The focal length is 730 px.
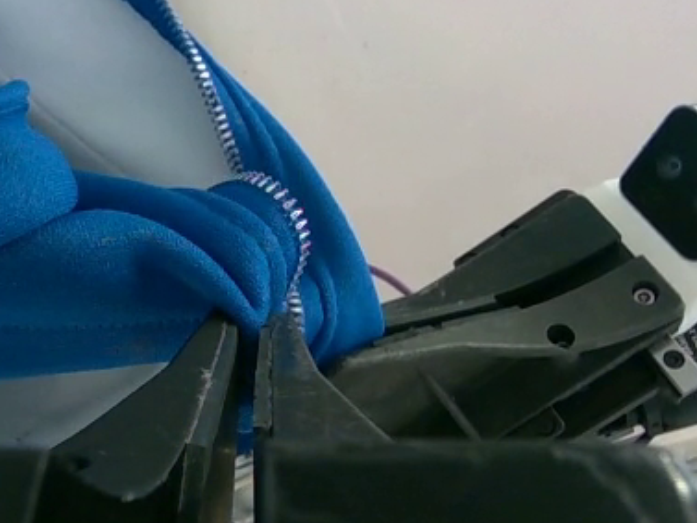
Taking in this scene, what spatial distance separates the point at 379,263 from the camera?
813 millimetres

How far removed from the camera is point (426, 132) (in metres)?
0.767

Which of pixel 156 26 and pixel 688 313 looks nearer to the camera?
pixel 156 26

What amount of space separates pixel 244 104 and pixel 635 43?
646mm

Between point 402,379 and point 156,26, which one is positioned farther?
point 402,379

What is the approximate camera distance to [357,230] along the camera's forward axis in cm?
80.7

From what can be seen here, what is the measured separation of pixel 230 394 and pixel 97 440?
0.041 meters

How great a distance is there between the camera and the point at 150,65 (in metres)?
0.170

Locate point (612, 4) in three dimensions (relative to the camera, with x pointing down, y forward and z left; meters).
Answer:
(-0.245, 0.705, -0.250)

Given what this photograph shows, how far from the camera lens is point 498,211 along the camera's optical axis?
77.4 centimetres

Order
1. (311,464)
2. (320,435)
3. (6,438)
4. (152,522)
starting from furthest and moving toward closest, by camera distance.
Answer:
1. (6,438)
2. (320,435)
3. (152,522)
4. (311,464)

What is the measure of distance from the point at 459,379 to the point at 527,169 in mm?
577

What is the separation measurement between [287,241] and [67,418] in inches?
3.44

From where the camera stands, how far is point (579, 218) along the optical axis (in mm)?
253

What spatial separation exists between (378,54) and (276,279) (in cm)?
65.1

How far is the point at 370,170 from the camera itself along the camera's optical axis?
0.788 metres

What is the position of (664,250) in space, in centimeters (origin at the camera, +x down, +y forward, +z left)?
(-0.4, 26.0, -10.9)

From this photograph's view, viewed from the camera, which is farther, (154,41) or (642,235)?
(642,235)

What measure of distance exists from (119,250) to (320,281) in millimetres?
57

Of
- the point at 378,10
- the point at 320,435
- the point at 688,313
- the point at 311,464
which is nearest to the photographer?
the point at 311,464

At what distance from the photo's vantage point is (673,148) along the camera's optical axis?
25.9 cm

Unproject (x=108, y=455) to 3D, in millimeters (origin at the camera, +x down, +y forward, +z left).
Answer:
(20, 74, 25)

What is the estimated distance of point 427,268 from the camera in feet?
2.627
